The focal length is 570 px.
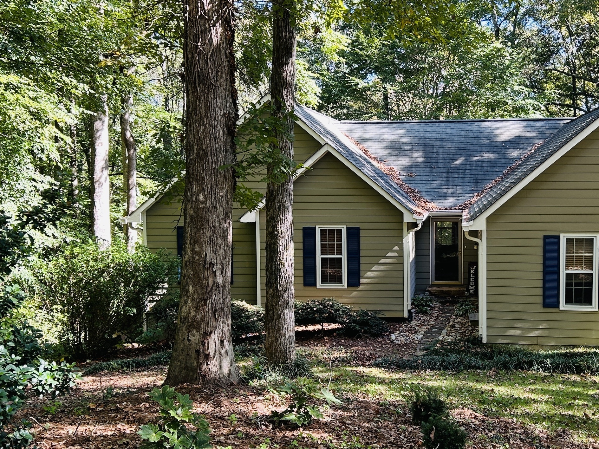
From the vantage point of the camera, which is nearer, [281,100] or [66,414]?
[66,414]

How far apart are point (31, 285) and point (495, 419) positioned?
8638 mm

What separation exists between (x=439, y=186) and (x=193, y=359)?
13026mm

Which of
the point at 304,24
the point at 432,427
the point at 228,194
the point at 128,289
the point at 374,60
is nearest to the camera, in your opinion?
the point at 432,427

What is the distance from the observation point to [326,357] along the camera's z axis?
10.9m

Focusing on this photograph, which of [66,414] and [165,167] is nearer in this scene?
[66,414]

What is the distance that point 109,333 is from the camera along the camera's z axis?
12099mm

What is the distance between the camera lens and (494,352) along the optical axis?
10.9 m

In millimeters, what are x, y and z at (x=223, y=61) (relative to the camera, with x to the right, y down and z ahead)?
(-815, -1780, 6353)

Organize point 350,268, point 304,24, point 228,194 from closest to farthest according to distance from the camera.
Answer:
point 228,194 < point 304,24 < point 350,268

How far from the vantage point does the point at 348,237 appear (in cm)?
1468

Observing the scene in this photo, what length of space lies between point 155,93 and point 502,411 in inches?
767

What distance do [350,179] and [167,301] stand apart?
537 centimetres

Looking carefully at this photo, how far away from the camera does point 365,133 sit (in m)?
20.2

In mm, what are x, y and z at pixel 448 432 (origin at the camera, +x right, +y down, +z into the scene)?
(1409, 1964, 5220)

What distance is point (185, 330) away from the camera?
6186 millimetres

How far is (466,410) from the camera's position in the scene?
6933 mm

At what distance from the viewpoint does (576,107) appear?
31005 millimetres

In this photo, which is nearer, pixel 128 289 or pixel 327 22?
pixel 327 22

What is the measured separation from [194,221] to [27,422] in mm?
2414

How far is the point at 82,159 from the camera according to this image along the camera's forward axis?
27334 mm

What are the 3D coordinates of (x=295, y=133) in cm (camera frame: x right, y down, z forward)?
(-7, -251, 1566)

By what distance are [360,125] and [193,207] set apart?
596 inches
